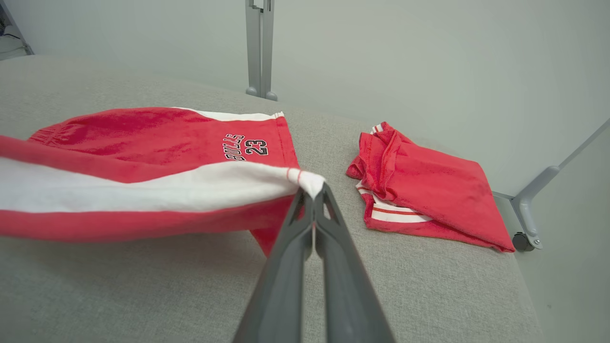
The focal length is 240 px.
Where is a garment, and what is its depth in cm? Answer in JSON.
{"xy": [424, 189], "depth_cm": 30.3}
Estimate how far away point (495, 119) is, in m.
0.674
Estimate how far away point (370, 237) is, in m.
0.276
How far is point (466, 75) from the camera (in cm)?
61.9
